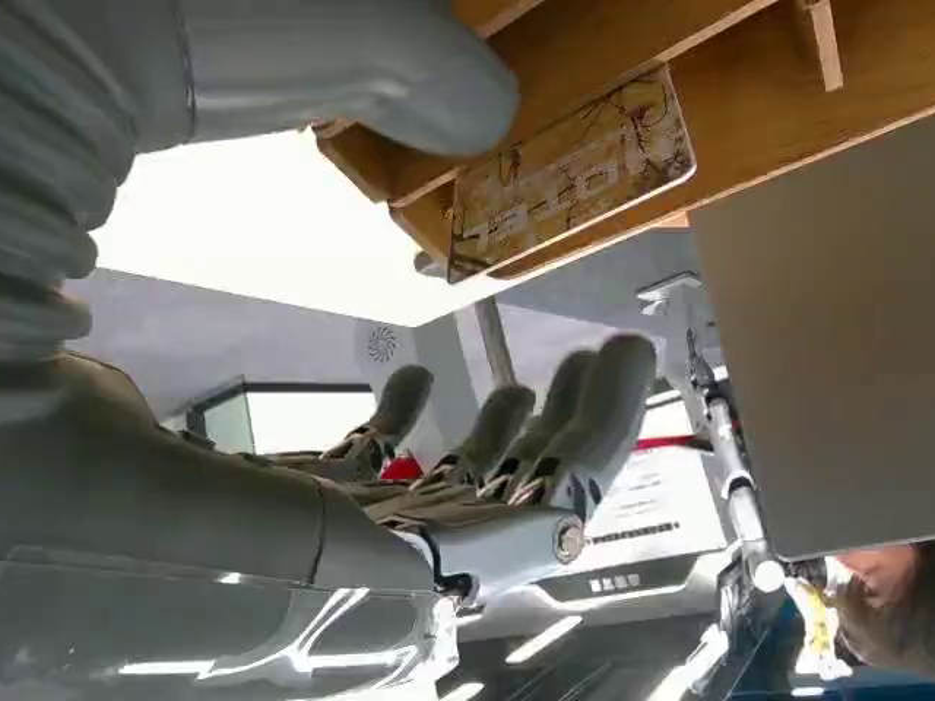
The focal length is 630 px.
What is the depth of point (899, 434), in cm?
23.9
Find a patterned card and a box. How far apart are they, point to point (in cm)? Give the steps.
Patterned card: pixel (574, 167), depth ≈ 13.0 cm
Box: pixel (925, 322), depth ≈ 24.8 cm
Offset in the image plane ≈ 15.1 cm
Depth offset = 24.8 - 13.0 = 11.8 cm
Total distance = √(offset in the image plane² + depth offset²) = √(15.1² + 11.8²) = 19.2 cm
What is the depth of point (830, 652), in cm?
180.2
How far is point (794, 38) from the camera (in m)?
0.144
